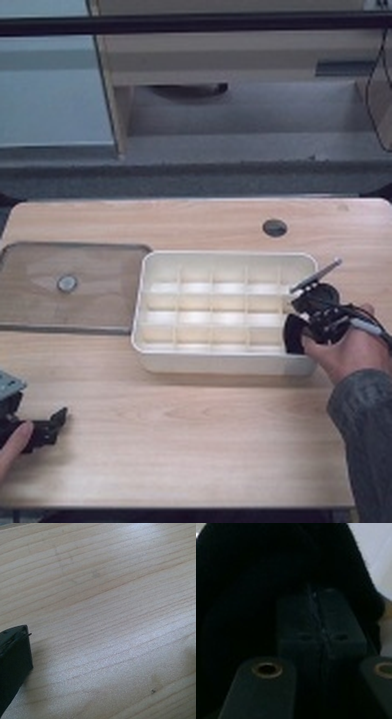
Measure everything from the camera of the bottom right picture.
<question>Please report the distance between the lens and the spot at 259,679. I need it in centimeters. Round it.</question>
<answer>7</answer>
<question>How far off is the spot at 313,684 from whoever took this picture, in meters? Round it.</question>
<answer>0.07</answer>
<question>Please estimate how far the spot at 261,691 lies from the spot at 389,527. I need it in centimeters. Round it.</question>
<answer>11</answer>
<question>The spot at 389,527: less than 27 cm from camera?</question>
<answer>yes</answer>
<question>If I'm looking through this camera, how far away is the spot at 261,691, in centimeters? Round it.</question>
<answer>6</answer>
